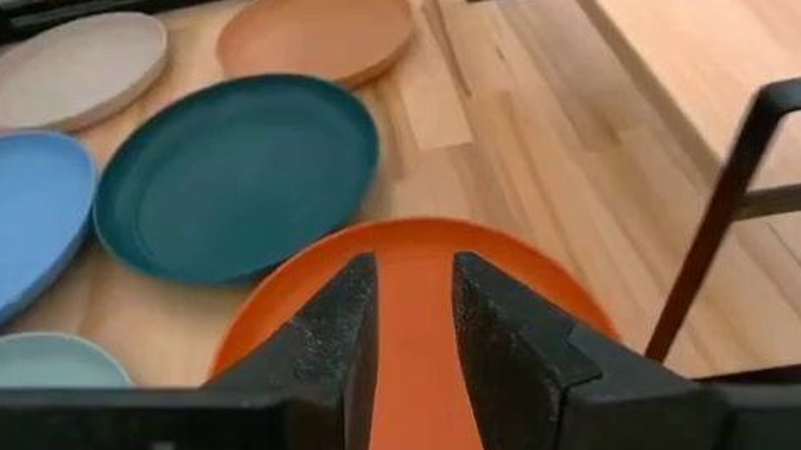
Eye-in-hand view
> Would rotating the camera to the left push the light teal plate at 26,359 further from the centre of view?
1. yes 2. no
2. no
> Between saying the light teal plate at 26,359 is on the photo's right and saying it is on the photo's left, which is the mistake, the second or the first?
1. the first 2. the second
1. the first
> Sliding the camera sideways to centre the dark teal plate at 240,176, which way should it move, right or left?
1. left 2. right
1. left
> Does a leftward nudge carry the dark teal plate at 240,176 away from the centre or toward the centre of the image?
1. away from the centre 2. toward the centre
1. away from the centre
